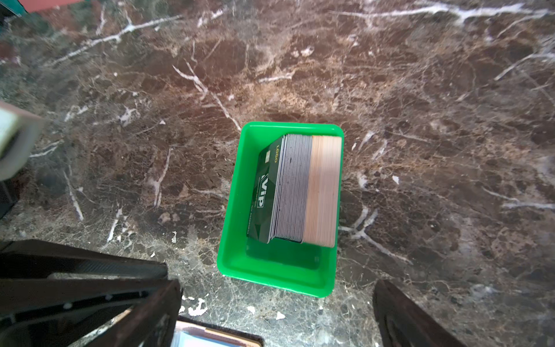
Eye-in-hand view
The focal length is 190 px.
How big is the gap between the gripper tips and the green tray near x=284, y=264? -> Roughly 0.099 meters
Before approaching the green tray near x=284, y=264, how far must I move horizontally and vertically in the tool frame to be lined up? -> Right: 0.011 meters, down: 0.066 meters
